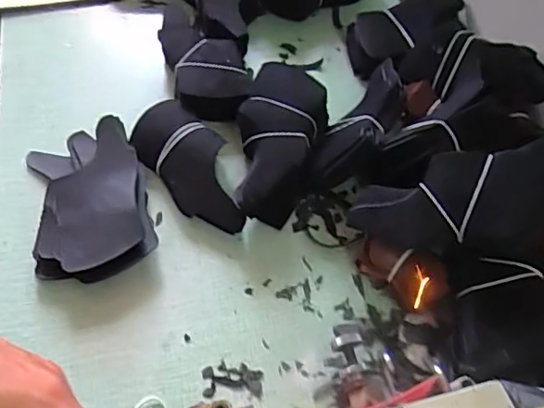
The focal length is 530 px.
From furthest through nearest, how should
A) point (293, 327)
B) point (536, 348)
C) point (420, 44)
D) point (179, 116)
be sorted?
point (420, 44) > point (179, 116) > point (293, 327) > point (536, 348)

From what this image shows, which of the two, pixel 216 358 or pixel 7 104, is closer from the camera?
pixel 216 358

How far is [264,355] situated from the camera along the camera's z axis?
0.436 m

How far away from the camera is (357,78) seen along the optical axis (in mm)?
605

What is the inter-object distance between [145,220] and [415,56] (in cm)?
34.0

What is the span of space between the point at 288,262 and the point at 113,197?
0.560 ft

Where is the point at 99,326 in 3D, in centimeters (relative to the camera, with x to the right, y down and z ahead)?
(-14.6, 10.4, 44.4)

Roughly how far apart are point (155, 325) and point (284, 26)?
1.285 ft

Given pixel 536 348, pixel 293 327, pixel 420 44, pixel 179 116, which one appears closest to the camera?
pixel 536 348

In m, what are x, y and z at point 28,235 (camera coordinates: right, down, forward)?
(-0.225, 0.030, 0.483)

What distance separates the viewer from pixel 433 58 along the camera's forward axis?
1.846 ft

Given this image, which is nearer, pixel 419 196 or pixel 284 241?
pixel 419 196

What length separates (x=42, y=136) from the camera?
52.6 centimetres

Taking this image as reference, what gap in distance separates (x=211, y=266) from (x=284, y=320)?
0.081 meters

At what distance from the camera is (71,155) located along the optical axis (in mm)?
510

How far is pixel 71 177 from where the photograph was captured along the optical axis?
0.484 metres

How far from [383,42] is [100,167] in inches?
13.91

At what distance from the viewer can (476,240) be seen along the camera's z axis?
42.8cm

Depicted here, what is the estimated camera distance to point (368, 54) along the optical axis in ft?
2.020

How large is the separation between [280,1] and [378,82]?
18.2cm

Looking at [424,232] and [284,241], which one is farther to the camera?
[284,241]

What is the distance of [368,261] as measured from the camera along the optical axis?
1.506ft

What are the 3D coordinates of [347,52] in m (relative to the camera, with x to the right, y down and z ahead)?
(0.088, -0.178, 0.625)
